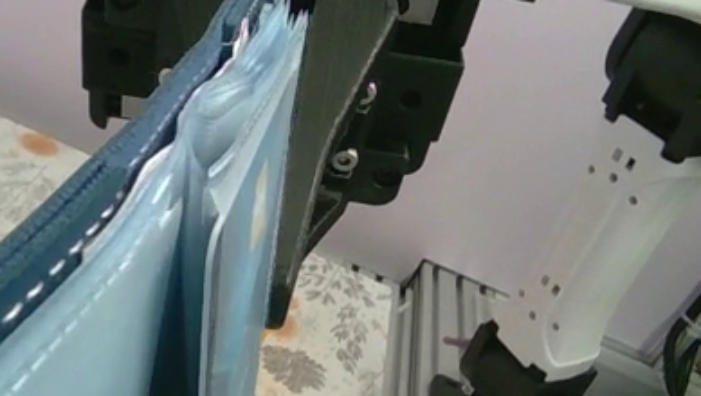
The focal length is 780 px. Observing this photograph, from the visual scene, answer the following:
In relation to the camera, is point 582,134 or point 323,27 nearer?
point 323,27

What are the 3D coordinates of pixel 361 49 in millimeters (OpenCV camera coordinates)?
(2, -34, 180)

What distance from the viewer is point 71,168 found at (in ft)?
2.702

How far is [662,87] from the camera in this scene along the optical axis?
50.1 cm

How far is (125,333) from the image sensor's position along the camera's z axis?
8.1 centimetres

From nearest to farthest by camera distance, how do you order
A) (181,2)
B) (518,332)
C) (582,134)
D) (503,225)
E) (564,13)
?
(181,2) < (518,332) < (564,13) < (582,134) < (503,225)

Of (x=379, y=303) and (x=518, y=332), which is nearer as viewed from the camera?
(x=518, y=332)

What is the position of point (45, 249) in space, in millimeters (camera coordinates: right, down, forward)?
(-29, 5, 70)

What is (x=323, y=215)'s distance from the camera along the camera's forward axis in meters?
0.202

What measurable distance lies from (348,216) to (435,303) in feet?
0.478

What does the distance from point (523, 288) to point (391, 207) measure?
351 mm

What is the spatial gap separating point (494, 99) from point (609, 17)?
0.135 metres

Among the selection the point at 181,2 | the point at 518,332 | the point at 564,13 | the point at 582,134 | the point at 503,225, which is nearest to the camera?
the point at 181,2

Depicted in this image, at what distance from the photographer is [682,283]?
3.167 feet

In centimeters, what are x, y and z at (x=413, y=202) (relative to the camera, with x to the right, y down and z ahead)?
(6.8, 0.5, 94.7)

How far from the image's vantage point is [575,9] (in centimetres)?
83.7

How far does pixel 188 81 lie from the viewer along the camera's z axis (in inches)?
3.95

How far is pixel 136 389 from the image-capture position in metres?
0.085

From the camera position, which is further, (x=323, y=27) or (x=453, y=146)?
(x=453, y=146)

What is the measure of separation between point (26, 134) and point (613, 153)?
2.026ft

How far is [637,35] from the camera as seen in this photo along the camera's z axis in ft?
1.664
